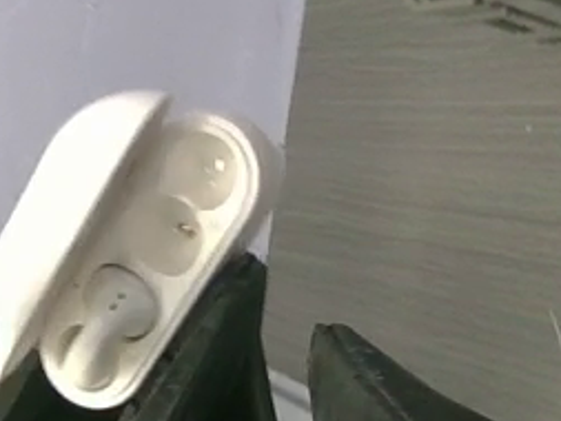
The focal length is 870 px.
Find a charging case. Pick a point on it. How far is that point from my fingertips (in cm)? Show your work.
Where the fingertips would meet: at (148, 350), depth ≈ 14.9 cm
Charging case: at (154, 196), depth ≈ 16.8 cm
Ahead = object depth - fingertip depth = 16.8 - 14.9 = 1.9 cm
Right of the fingertips ≈ 0.1 cm
Down from the fingertips ≈ -2.7 cm
Straight-line distance = sqrt(ahead^2 + right^2 + down^2) = sqrt(1.9^2 + 0.1^2 + (-2.7)^2) = 3.3 cm
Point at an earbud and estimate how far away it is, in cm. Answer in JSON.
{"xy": [120, 302], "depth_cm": 17.1}
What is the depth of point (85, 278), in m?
0.17
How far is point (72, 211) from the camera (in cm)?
15.7
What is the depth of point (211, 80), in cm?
81.5
